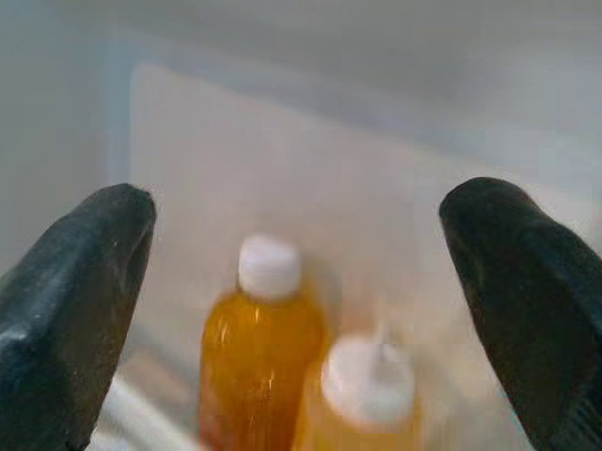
<question>How wide is the white cap @ [269, 262], for grasping purposes?
[A] 28 millimetres
[B] 7 millimetres
[C] 4 millimetres
[D] 14 millimetres</question>
<answer>[A] 28 millimetres</answer>
<question>Next, the distance between the white cap @ [269, 262] and the small bottle @ [264, 331].
[A] 62 millimetres
[B] 31 millimetres</question>
<answer>[B] 31 millimetres</answer>
